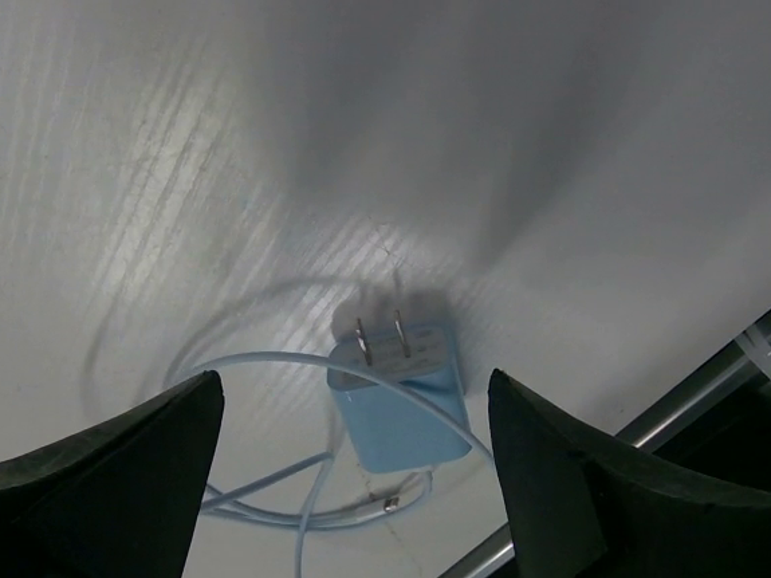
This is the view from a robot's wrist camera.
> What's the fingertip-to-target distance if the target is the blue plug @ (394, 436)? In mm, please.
40 millimeters
